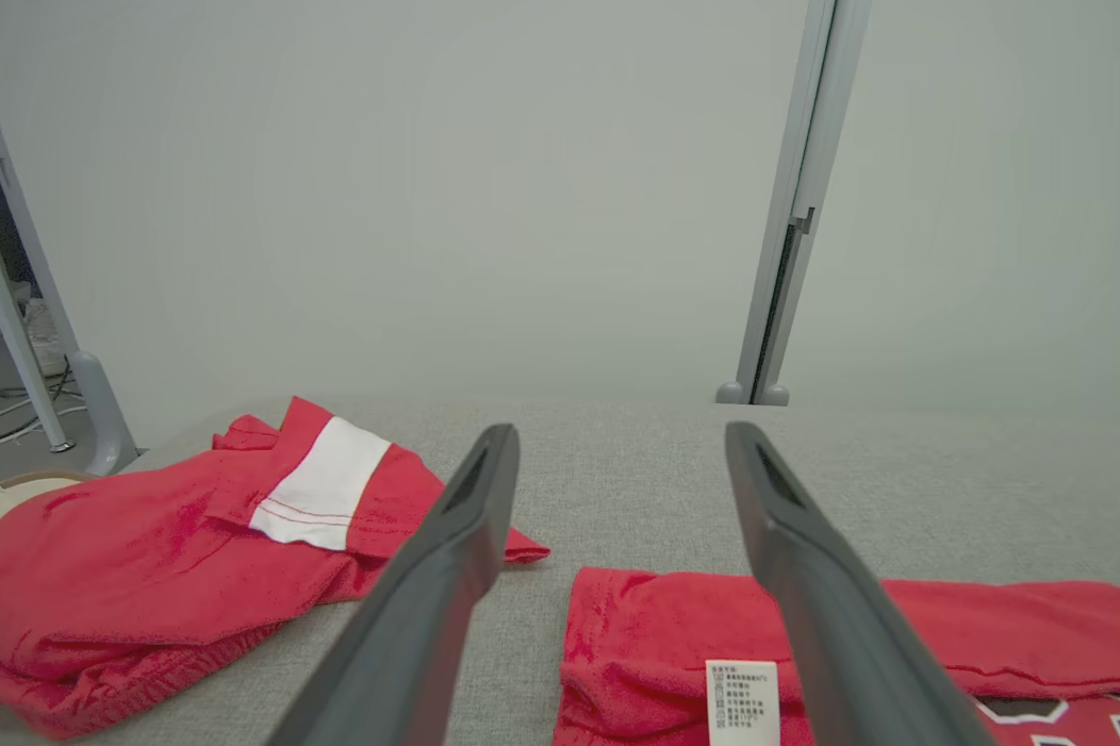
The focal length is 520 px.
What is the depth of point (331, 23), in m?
0.563
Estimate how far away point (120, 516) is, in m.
0.231
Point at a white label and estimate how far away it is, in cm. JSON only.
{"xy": [741, 679], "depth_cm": 19.0}
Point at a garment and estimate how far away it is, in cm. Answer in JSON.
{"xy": [126, 583], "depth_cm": 20.5}
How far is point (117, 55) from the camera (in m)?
0.555
